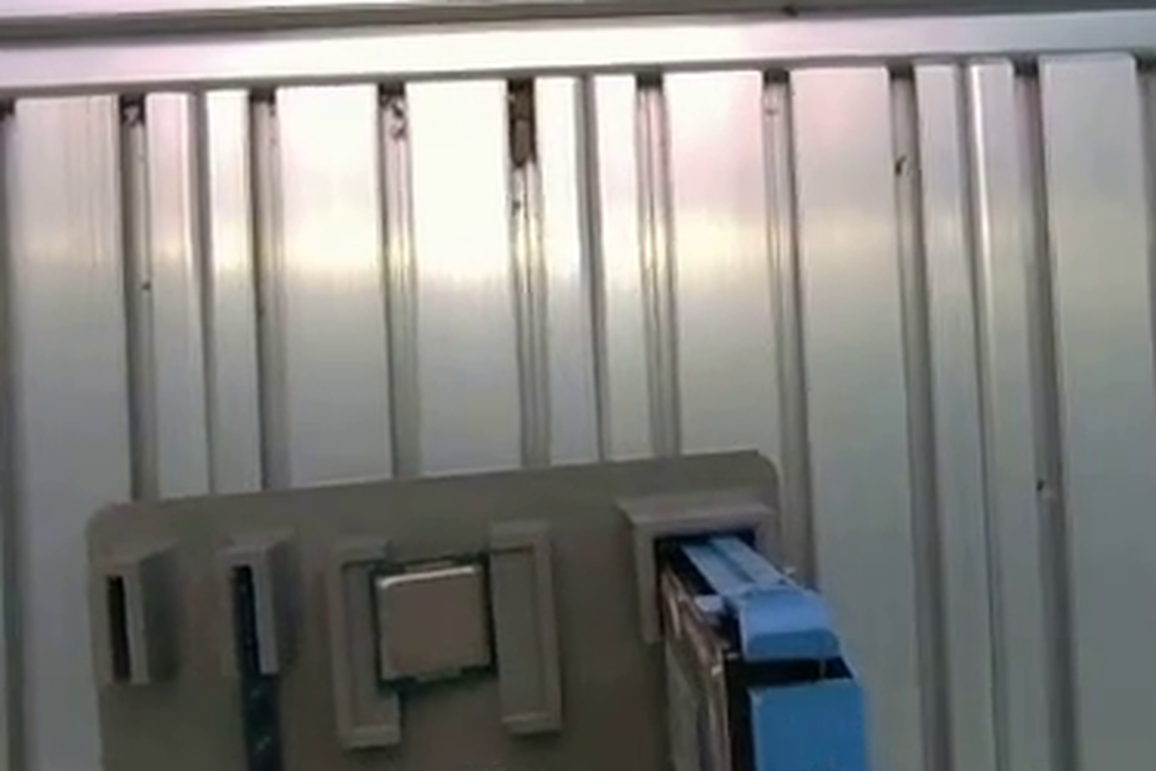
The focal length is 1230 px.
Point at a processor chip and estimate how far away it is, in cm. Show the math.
Location: (433, 624)
Endpoints: (428, 566), (437, 679)
Size in the image = sqrt((437 - 428)^2 + (679 - 566)^2) = 113 px
True size: about 3.3 cm
Distance from the camera = focal length * true size / size in the image = 1230 * 3.3 / 113 = 35.9 cm
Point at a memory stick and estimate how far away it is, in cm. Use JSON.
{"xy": [266, 744], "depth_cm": 34.8}
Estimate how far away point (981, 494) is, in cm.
38.0
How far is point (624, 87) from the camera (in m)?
0.379
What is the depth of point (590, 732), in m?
0.364
